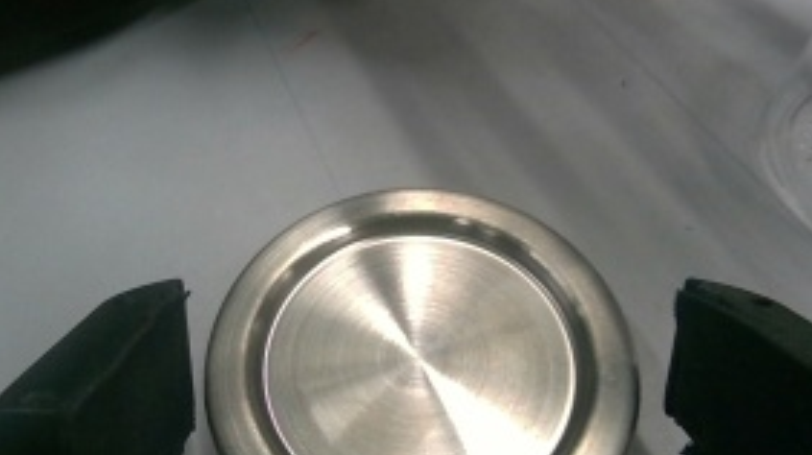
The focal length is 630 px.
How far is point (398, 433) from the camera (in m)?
0.10
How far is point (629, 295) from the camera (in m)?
0.13
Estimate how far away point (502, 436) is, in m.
0.10
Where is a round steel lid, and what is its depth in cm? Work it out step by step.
Pixel: (421, 375)
Opposite edges: (208, 397), (634, 397)
Span in pixels = 634 - 208 = 426 px
True span ≈ 6.8 cm
Distance from the camera = focal length * true span / span in pixels = 630 * 6.8 / 426 = 10.1 cm
